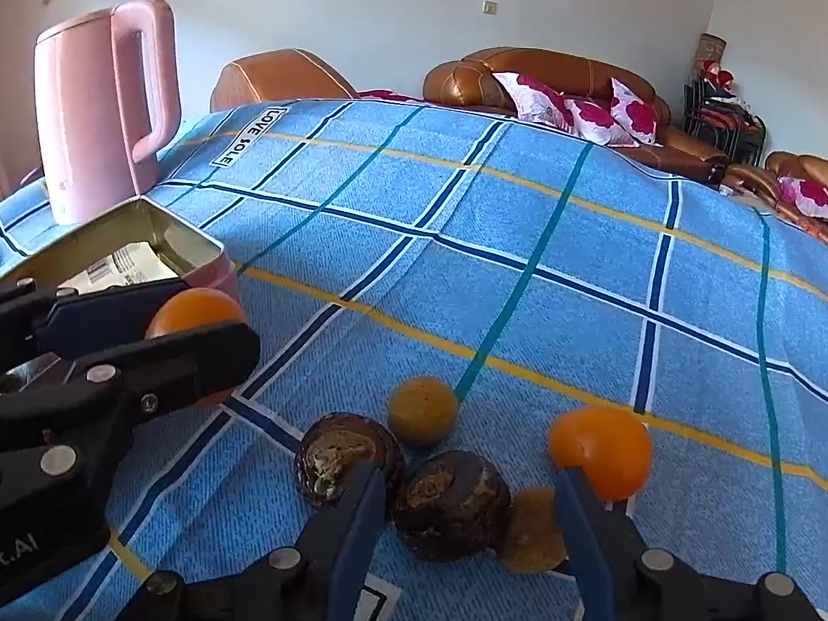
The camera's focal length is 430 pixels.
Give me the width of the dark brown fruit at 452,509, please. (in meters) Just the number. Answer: 0.036
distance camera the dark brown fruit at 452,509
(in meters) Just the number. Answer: 0.116
